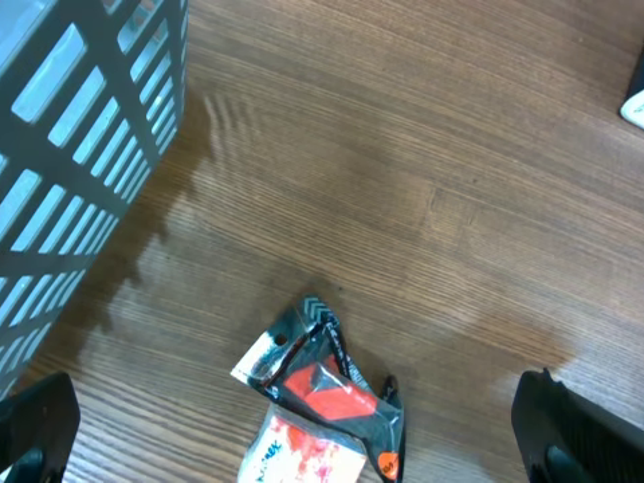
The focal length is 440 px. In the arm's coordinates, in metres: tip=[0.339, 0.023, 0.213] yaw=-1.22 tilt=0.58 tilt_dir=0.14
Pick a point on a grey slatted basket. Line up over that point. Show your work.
Grey slatted basket: pixel (26, 87)
Going straight down, the gripper lands at: (252, 323)
Error right in the image ≈ -0.064 m
Error up in the image ≈ 0.069 m
Image right, in the arm's axes = (cos(yaw), sin(yaw)) = (cos(-1.22), sin(-1.22)) = (0.344, -0.939)
Image up, in the arm's axes = (-sin(yaw), cos(yaw)) = (0.939, 0.344)
Move = error right · image right + error up · image up = -0.064 · (0.344, -0.939) + 0.069 · (0.939, 0.344) = (0.043, 0.084) m
Target = tip + move = (0.339, 0.023) + (0.043, 0.084) = (0.382, 0.107) m
Distance to move = √(0.043² + 0.084²) = 0.094 m
Lined up already (within 0.02 m)? 0.094 ≥ 0.02, so no
